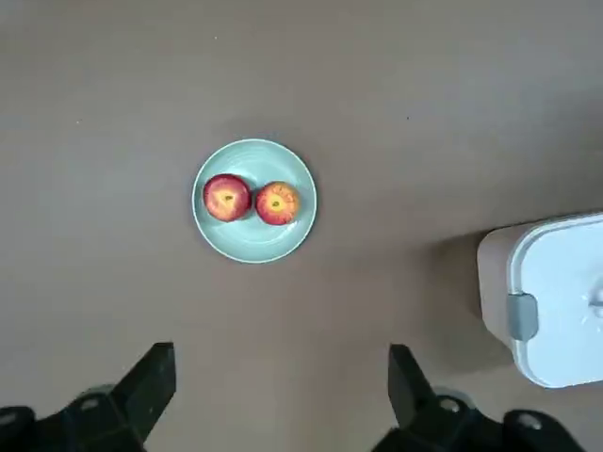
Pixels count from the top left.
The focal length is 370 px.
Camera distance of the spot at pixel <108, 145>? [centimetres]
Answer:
Somewhere near 58.9 cm.
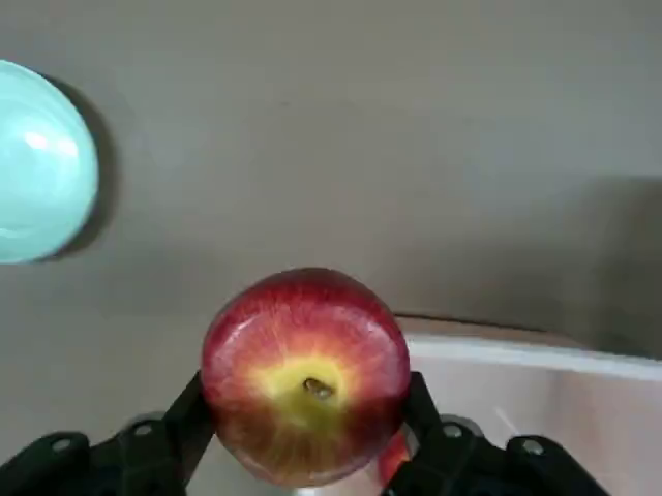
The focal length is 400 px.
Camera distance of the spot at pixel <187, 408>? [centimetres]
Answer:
Somewhere near 11.5 cm.
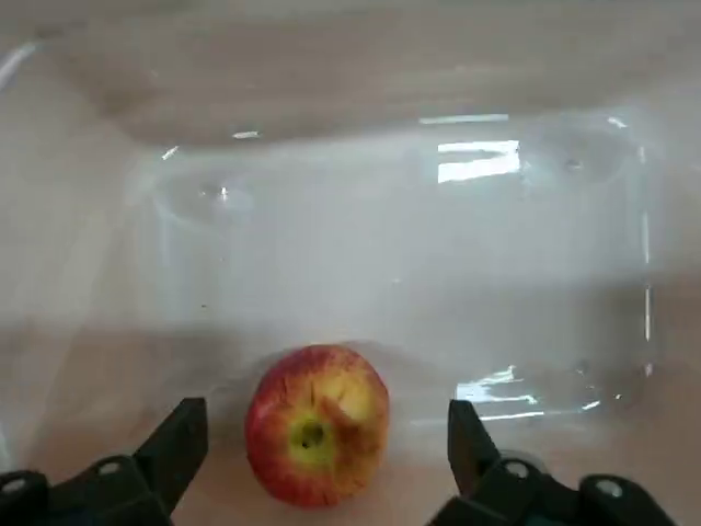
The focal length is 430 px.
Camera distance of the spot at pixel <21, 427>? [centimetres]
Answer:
Somewhere near 21.4 cm.
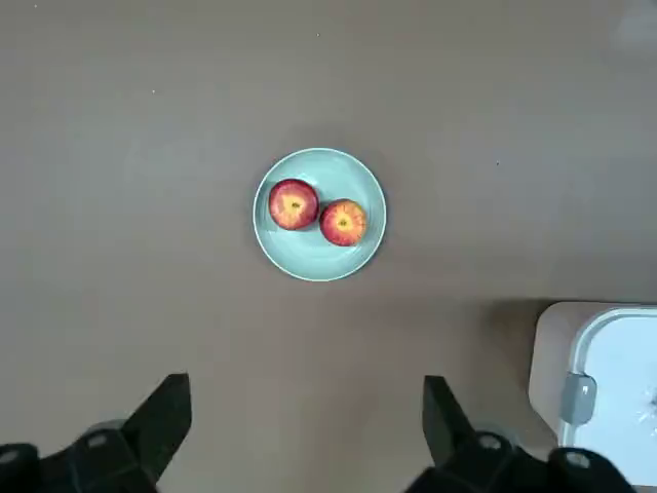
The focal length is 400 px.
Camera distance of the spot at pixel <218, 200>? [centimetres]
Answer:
Somewhere near 61.5 cm.
